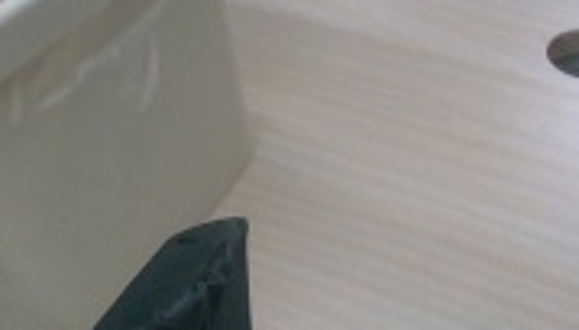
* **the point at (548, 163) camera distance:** 0.344 meters
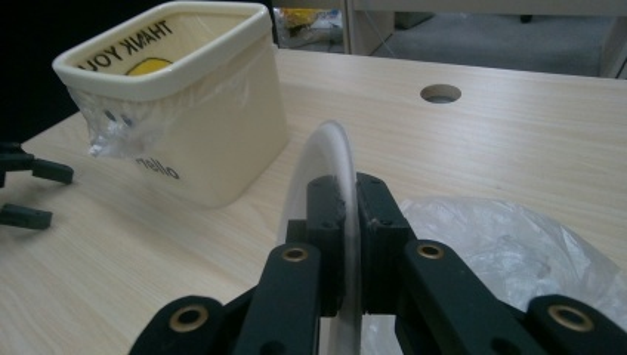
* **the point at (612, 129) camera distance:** 0.320 meters
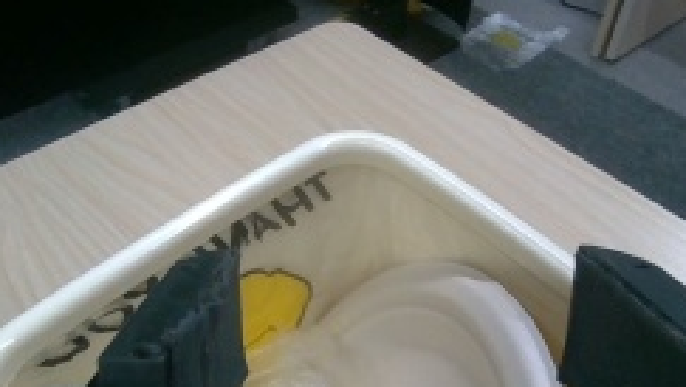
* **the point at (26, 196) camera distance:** 0.411 meters
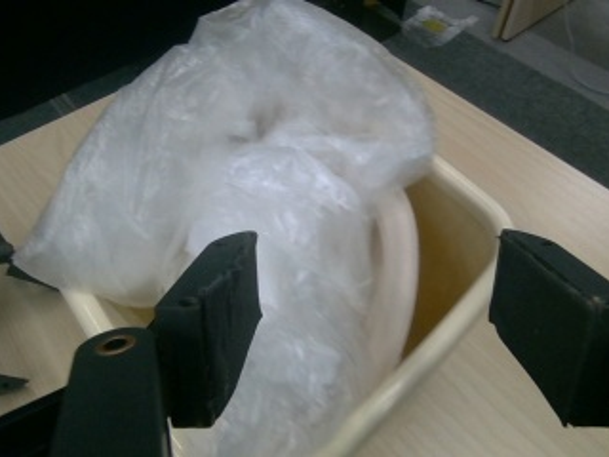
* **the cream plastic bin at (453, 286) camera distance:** 0.213 meters
